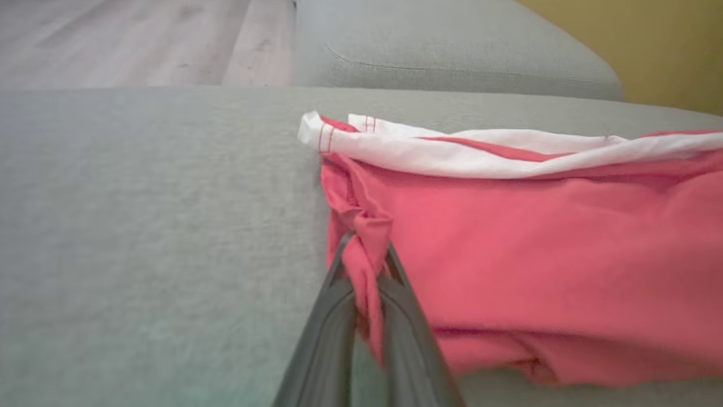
<question>Depth of the spot at <547, 159> from the viewer? Report lengths in meters.</question>
<answer>0.170 m</answer>
<question>Which has more distance from the camera: the spot at <443, 268> or the spot at <255, 138>?</question>
<answer>the spot at <255, 138></answer>
<question>How far away does the spot at <103, 31> sit from the point where this was shot? Report lengths in meters.</question>
<answer>1.222 m</answer>
